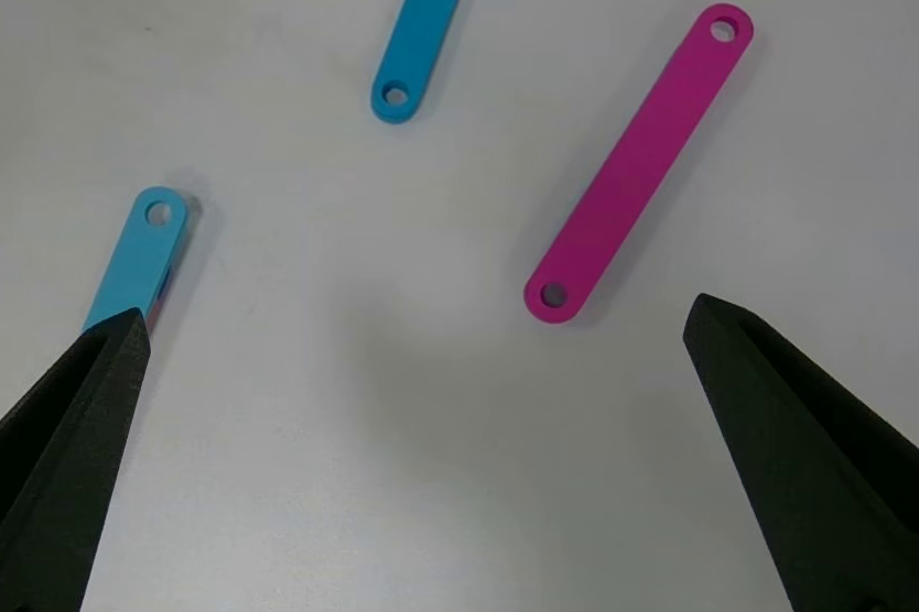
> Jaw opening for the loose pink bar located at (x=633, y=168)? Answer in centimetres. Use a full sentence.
In reality, the loose pink bar located at (x=633, y=168) is 1.9 centimetres wide.
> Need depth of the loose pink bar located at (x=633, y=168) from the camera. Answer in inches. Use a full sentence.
Along the camera's viewing axis, the loose pink bar located at (x=633, y=168) is 9.6 inches out.
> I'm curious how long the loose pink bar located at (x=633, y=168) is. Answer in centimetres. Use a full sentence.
The maximum extent of the loose pink bar located at (x=633, y=168) is roughly 13.0 centimetres.
